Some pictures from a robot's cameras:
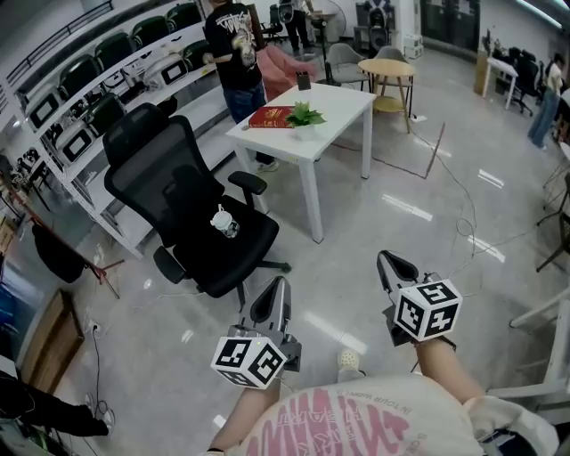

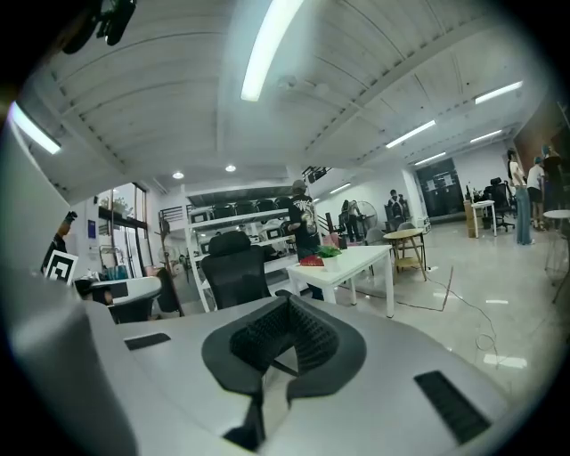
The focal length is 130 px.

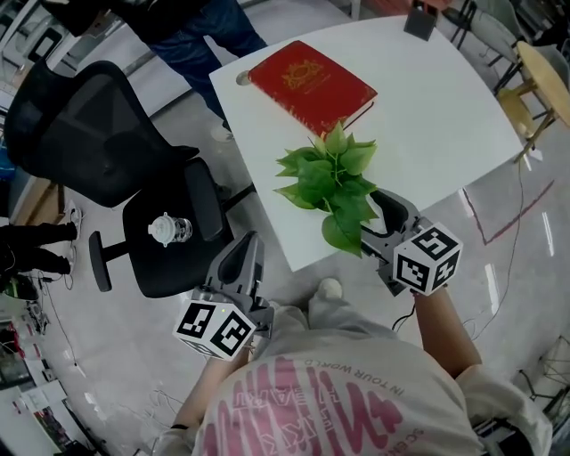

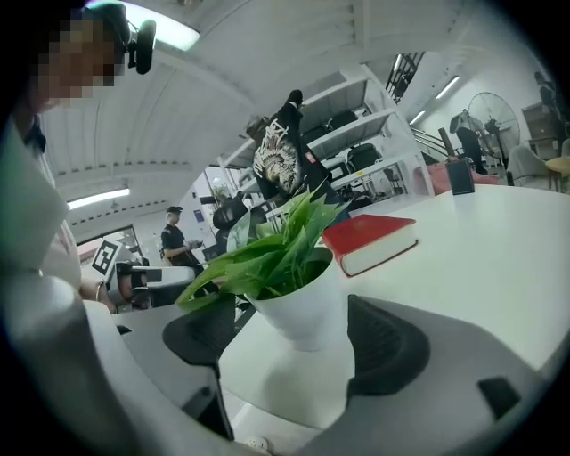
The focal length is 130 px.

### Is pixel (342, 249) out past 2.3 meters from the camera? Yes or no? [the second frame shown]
No.

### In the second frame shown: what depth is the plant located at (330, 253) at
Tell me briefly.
Depth: 0.84 meters.

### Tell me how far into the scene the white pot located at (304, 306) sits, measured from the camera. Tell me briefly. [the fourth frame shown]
That's 0.11 meters.

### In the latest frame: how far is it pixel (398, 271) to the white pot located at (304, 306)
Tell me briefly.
My estimate is 0.19 meters.

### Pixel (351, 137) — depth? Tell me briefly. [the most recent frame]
Estimated at 1.21 meters.

